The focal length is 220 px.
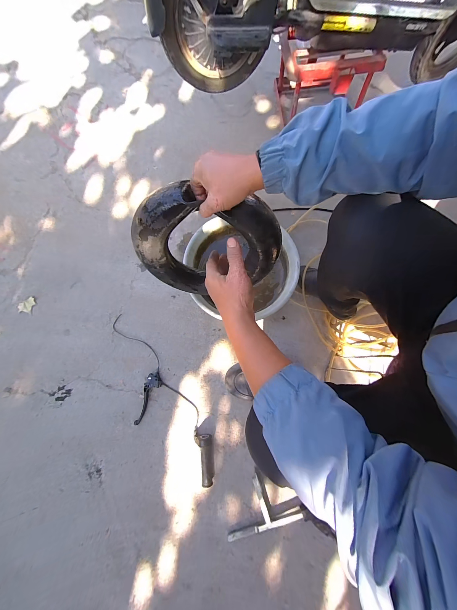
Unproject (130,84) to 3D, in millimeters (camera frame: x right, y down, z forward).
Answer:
(-481, -1084, 1060)

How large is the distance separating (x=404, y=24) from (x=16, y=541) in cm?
199.5

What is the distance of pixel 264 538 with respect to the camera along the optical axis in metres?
0.659

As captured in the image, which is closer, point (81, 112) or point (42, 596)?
point (42, 596)

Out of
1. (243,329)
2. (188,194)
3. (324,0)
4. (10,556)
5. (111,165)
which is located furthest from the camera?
(111,165)

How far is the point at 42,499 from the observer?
692mm

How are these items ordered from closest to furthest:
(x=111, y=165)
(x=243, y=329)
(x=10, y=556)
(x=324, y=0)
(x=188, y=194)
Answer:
(x=243, y=329)
(x=188, y=194)
(x=324, y=0)
(x=10, y=556)
(x=111, y=165)

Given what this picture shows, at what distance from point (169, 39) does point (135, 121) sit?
1.422 feet

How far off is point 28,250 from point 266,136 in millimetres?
1148

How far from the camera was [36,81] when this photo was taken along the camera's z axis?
110.2cm

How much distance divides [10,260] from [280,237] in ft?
3.559

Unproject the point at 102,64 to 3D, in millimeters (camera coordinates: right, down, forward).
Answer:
(-654, -1244, 1117)

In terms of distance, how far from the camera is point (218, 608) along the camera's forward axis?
0.605 meters

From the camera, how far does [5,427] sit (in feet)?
2.437

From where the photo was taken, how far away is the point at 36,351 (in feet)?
2.608

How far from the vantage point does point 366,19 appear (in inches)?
25.43

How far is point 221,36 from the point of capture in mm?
615

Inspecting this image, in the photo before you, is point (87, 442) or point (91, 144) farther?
point (91, 144)

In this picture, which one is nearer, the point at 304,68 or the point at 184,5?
the point at 184,5

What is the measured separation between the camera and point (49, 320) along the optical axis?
814 millimetres

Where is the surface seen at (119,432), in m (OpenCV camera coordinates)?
(-0.364, 0.428, 0.724)

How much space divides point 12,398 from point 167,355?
0.565m

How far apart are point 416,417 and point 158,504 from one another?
0.762 m
